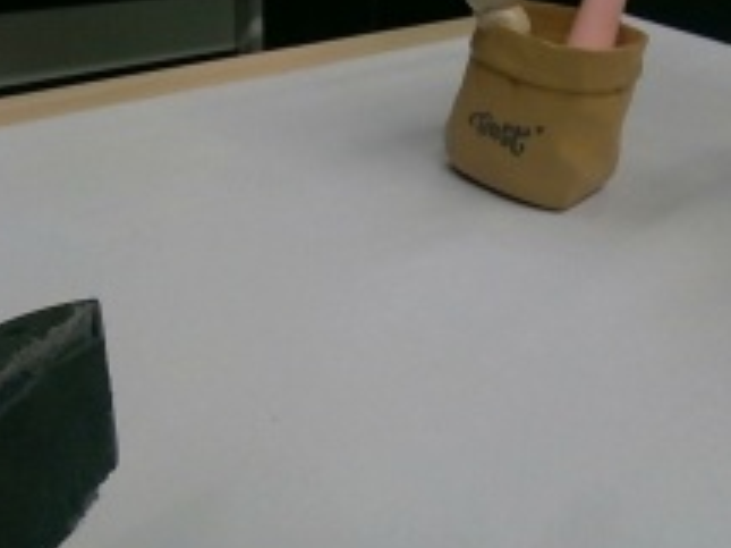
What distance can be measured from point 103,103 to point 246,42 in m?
1.62

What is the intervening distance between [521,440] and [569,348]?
2.05 inches

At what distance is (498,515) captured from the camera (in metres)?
0.19

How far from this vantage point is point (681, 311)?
277 mm

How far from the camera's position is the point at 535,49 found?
30.8 cm

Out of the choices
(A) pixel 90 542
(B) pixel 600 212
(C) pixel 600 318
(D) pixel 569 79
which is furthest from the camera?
(B) pixel 600 212

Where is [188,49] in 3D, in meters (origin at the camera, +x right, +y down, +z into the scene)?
(-0.451, -0.576, 1.915)

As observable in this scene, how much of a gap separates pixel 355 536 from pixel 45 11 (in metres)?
1.74

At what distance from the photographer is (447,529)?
184 millimetres

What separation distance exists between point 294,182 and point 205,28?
170.9cm

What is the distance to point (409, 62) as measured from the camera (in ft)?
1.75

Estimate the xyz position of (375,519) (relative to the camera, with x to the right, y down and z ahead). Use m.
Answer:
(0.003, 0.062, 0.185)

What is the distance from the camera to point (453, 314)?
0.27 meters

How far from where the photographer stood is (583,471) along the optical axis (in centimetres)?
20.4

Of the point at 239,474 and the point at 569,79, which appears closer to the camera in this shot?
the point at 239,474

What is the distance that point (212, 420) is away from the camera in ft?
0.69

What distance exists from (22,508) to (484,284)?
228 mm

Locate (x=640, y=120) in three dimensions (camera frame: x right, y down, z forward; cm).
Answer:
(17.8, -9.9, 46.7)

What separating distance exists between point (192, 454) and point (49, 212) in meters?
0.15

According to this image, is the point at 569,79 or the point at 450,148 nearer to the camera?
the point at 569,79

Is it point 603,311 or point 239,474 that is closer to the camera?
point 239,474

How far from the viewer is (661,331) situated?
26.6 cm

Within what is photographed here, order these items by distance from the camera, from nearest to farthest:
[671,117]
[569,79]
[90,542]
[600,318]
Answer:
1. [90,542]
2. [600,318]
3. [569,79]
4. [671,117]
